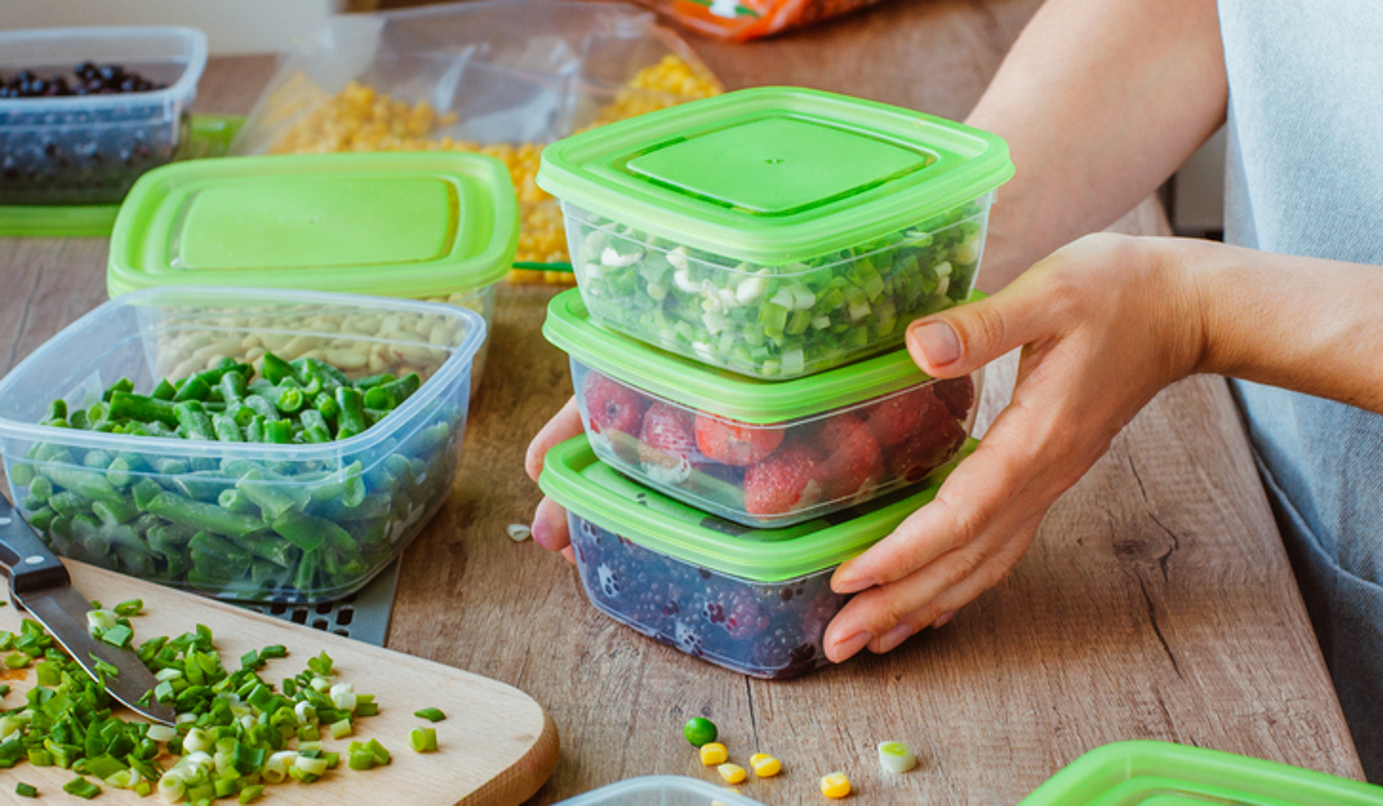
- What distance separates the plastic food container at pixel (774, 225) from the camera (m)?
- approximately 0.566 m
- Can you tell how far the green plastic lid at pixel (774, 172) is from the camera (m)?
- approximately 0.602 m
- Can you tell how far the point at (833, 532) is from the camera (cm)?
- approximately 61.9 cm
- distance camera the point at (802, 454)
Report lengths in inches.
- approximately 23.9 in
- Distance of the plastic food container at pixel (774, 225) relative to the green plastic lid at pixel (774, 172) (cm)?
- approximately 4.2 cm
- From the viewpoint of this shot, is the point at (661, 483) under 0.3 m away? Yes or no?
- no
